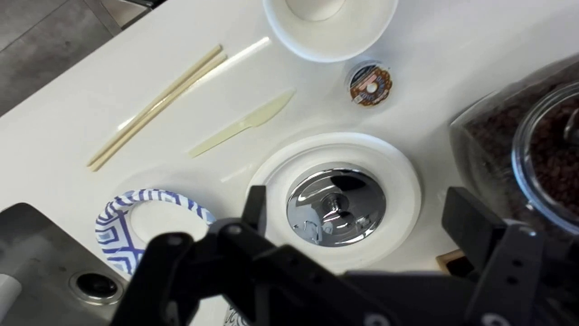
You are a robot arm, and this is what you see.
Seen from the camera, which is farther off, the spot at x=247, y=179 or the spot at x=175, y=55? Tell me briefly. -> The spot at x=247, y=179, it's more distant.
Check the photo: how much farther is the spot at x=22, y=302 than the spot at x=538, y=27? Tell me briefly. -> Depth difference is 470mm.
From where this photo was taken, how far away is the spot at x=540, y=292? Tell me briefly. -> It's roughly 107mm from the lens.
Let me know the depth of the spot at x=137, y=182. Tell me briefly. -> It's about 414mm away.
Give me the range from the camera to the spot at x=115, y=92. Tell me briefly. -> 356mm, roughly.
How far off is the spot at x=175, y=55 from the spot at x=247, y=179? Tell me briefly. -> Best guess: 164mm.
